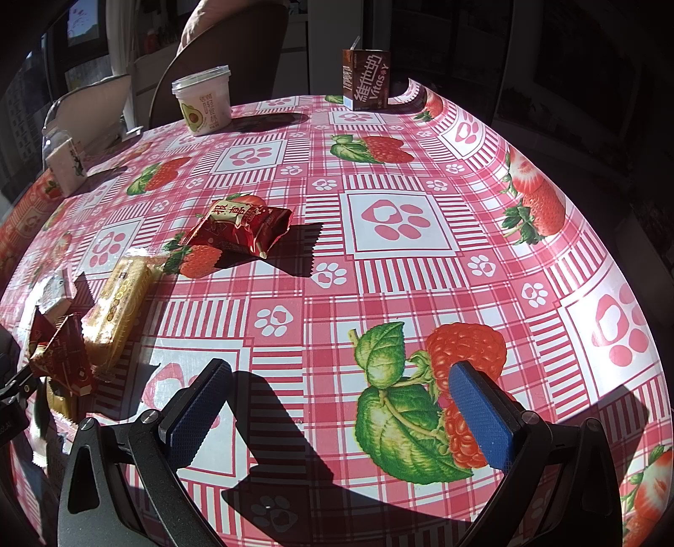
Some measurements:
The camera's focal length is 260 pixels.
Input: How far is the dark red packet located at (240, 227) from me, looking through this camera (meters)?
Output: 0.145 m
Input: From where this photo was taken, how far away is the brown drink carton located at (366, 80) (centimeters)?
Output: 32.0 cm
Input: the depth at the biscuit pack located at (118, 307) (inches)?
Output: 4.7 in
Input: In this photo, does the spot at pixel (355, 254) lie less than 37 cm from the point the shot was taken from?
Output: yes
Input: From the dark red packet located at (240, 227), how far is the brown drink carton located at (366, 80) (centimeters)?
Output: 37.0 cm
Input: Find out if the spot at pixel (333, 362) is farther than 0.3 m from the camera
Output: no
